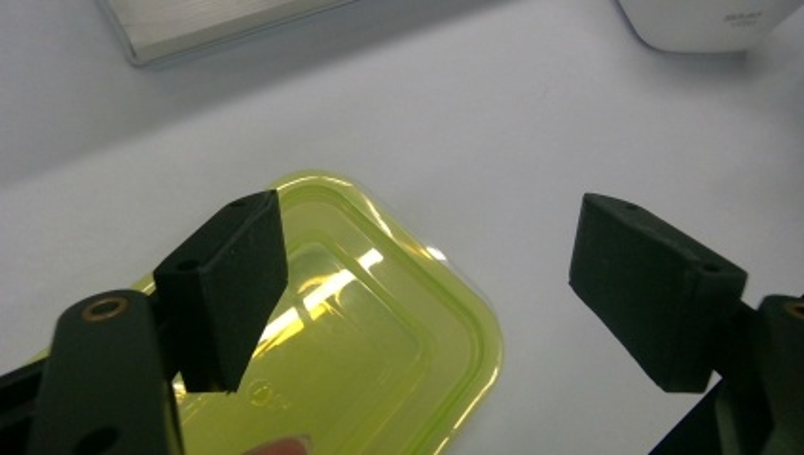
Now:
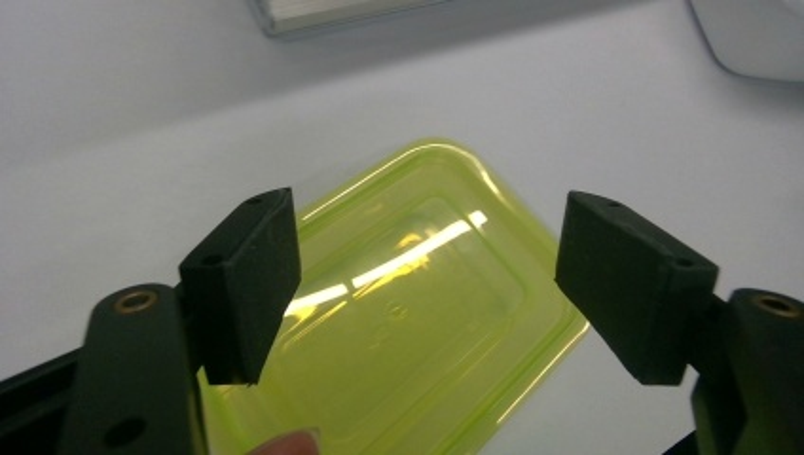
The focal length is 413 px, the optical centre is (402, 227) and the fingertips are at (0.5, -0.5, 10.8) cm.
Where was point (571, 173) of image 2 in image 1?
[489, 190]
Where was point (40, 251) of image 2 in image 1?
out of view
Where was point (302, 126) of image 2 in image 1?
[173, 167]
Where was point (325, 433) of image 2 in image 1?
out of view
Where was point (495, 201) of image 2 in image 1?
[386, 239]
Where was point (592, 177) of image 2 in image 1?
[514, 190]
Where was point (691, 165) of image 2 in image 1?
[621, 158]
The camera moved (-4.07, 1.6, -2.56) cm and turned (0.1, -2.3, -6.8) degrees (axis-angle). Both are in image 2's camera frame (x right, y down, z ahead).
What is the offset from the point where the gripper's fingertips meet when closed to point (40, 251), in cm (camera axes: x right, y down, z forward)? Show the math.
Match in image 1: out of view, so can't triangulate
Depth by eye ≈ 19.0 cm
Right of the camera = (x - centre x) · depth / focal length = (40 - 402) · 19.0 / 413 = -16.7 cm
Down from the camera = (y - centre y) · depth / focal length = (251 - 227) · 19.0 / 413 = 1.1 cm
Offset = (right, down, depth) - fingertips = (-16.7, 1.1, 19.0) - (0.5, -0.5, 10.8) = (-17.2, 1.6, 8.2) cm
Is that point where the fingertips would close? no
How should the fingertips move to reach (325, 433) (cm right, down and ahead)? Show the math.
Match in image 1: out of view, so can't triangulate
Depth by eye ≈ 18.0 cm
Right of the camera = (x - centre x) · depth / focal length = (325 - 402) · 18.0 / 413 = -3.4 cm
Down from the camera = (y - centre y) · depth / focal length = (433 - 227) · 18.0 / 413 = 9.0 cm
Offset = (right, down, depth) - fingertips = (-3.4, 9.0, 18.0) - (0.5, -0.5, 10.8) = (-3.9, 9.5, 7.2) cm
Is that point where the fingertips would close? no
